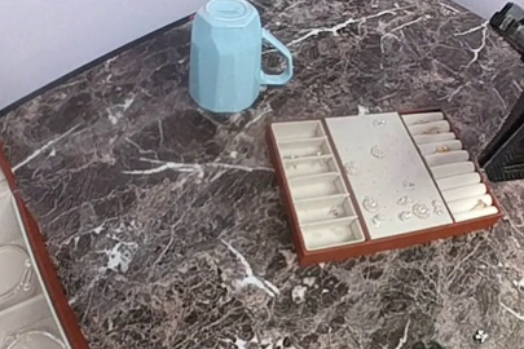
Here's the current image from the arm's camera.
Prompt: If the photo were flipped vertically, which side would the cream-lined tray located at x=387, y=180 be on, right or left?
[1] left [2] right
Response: [2]

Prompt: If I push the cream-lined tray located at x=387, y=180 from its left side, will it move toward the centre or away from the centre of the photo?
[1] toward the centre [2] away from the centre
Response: [2]

